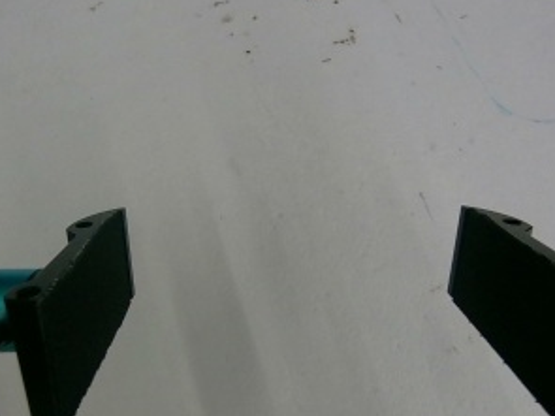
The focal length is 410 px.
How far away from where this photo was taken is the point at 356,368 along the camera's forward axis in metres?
0.182

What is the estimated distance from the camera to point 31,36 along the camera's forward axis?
194 mm

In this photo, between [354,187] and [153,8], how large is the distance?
0.139 meters

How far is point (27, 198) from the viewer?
0.576 feet

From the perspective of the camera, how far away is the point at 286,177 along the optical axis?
0.650ft

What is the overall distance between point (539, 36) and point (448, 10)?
0.180 feet

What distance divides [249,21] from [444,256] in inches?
6.13

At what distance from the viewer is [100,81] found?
0.638 ft

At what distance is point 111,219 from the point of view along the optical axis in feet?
0.307

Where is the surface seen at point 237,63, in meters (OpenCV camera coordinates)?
(-0.021, -0.075, 0.209)

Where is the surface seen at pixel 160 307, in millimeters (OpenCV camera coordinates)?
(-51, 43, 174)

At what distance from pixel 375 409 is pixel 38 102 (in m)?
0.208

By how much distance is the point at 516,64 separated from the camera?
237 mm

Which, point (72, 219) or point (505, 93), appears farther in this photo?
point (505, 93)

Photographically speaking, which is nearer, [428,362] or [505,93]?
[428,362]

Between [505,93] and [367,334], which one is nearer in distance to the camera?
[367,334]

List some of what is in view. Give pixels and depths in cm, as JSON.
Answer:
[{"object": "bare white sheet", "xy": [273, 168], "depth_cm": 19.8}]

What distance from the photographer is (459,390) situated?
0.187 m
